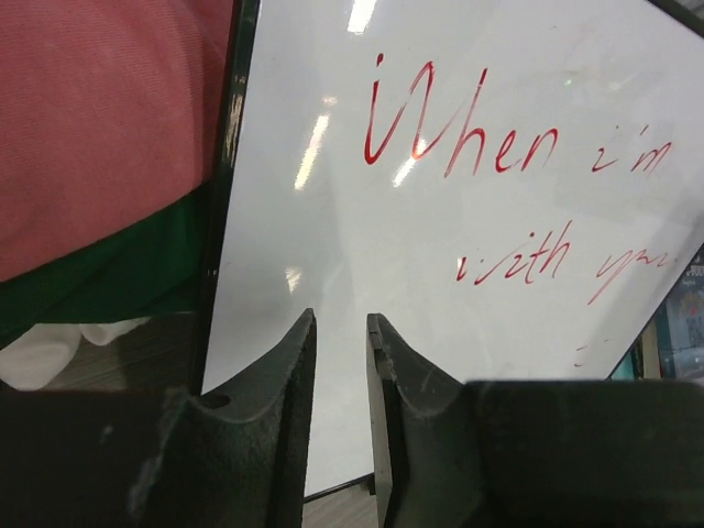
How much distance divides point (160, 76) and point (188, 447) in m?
0.114

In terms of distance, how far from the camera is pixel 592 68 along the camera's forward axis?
185 millimetres

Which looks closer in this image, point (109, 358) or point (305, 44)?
point (305, 44)

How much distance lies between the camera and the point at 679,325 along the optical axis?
1.751 feet

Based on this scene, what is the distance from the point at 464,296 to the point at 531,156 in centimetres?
7.6

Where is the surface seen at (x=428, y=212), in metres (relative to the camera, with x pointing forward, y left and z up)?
(0.181, -0.032, 0.022)

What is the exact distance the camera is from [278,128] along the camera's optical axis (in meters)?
0.130

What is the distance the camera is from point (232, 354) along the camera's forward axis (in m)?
0.171

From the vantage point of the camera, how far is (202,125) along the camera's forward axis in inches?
5.06

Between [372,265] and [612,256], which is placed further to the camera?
[612,256]

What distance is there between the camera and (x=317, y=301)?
0.583 feet

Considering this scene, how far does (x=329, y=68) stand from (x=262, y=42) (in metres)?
0.021

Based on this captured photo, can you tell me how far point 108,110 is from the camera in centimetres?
10.9

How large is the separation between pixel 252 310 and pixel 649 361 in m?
0.572

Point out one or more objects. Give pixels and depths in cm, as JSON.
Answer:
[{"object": "white board", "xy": [440, 231], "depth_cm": 19.0}]

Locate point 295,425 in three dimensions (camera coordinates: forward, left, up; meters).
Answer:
(0.068, 0.009, -0.025)

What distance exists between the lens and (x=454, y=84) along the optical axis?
0.153 metres

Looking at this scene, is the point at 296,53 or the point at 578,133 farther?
the point at 578,133
